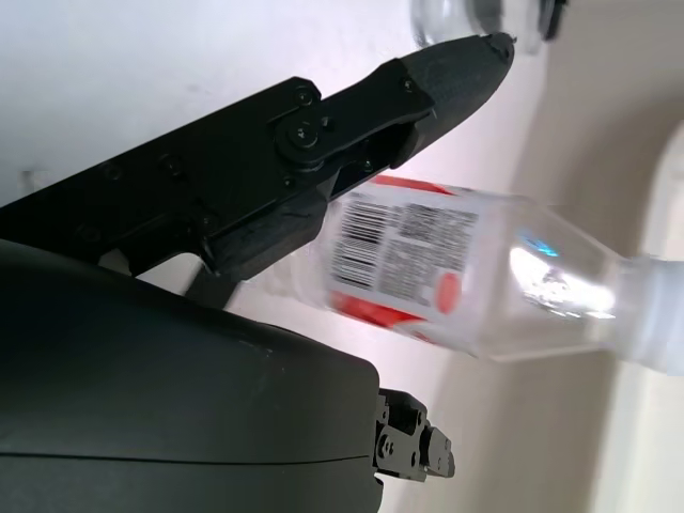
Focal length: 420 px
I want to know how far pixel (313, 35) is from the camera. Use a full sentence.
The distance between the lens and pixel (313, 35) is 21.5 cm.
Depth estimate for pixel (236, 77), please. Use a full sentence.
From where the picture was taken, pixel (236, 77) is about 17.8 cm away.
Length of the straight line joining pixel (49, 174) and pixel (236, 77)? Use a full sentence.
The distance separating pixel (49, 174) and pixel (236, 77) is roughly 8.5 cm.
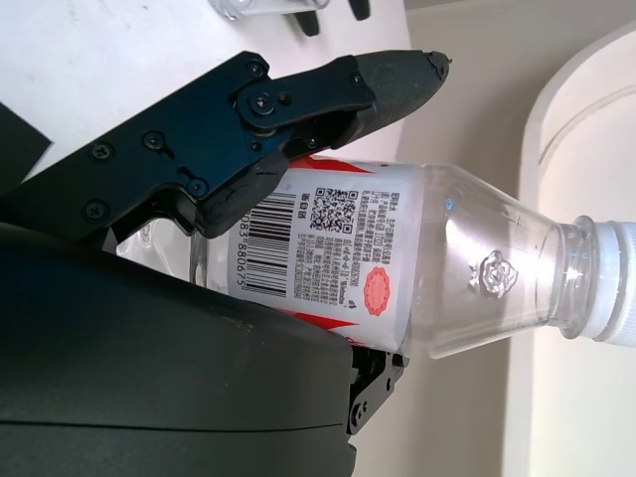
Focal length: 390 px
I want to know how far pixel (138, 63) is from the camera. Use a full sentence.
The distance between the lens and pixel (138, 63) is 25.4 cm.
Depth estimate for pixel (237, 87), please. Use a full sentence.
From where the picture was taken, pixel (237, 87) is about 8.1 cm away.
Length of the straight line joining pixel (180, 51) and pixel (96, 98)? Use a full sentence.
The distance separating pixel (180, 51) and pixel (96, 98) is roughly 8.2 cm.
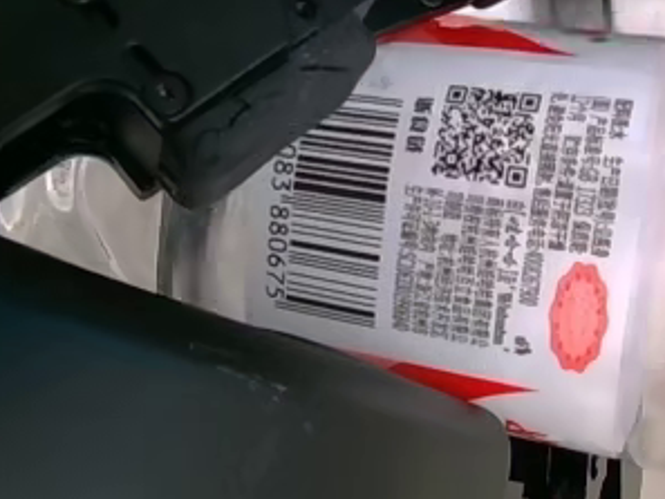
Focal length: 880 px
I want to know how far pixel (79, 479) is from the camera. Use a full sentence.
The distance between the lens and pixel (79, 479) is 6.1 cm.
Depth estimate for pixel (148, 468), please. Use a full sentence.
From where the picture was taken, pixel (148, 468) is about 6.4 cm away.
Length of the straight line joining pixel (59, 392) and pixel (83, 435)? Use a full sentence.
The distance separating pixel (59, 392) and pixel (83, 435) is roughly 0.3 cm.
